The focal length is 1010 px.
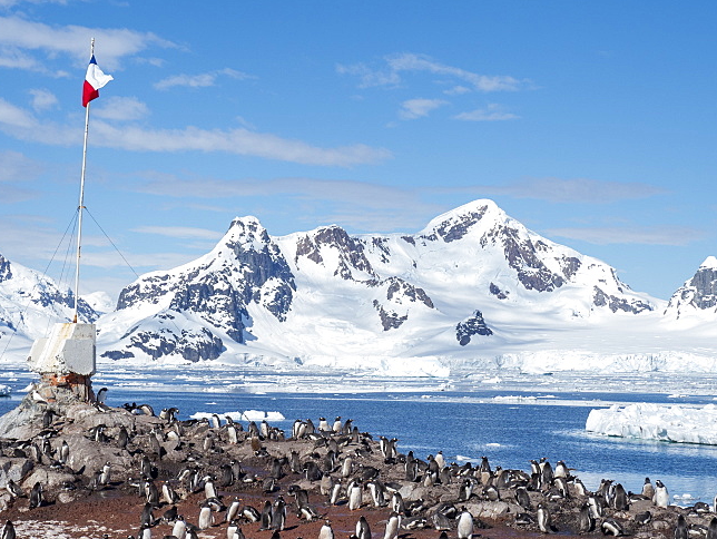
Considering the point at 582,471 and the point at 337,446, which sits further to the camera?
the point at 582,471

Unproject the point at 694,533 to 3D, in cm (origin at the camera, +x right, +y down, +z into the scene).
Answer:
(607, 479, 1822)

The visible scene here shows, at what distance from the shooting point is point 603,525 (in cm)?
1892

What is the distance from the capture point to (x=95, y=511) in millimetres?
21746

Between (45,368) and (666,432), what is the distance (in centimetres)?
4339

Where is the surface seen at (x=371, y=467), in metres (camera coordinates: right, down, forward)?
(0.31, 4.87, 24.75)

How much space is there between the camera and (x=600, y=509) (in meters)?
20.4

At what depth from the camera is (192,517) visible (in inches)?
820

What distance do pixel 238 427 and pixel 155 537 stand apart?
10.7 m

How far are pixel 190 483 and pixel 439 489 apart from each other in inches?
219

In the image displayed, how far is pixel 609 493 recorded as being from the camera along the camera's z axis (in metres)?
23.0

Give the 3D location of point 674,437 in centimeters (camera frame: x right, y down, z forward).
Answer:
(1906, 1014, 6093)

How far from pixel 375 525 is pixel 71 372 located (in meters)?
13.5

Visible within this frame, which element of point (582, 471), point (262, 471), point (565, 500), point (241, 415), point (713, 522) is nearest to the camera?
point (713, 522)

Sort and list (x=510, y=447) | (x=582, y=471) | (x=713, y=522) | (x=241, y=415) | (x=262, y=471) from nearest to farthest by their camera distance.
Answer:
1. (x=713, y=522)
2. (x=262, y=471)
3. (x=582, y=471)
4. (x=510, y=447)
5. (x=241, y=415)

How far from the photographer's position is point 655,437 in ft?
208

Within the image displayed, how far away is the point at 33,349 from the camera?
31568 mm

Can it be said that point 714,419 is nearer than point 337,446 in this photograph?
No

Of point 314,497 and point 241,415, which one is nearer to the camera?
point 314,497

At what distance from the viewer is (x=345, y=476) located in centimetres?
2438

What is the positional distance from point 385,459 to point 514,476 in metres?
3.97

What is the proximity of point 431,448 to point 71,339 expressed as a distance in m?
31.4

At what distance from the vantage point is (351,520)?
65.7 ft
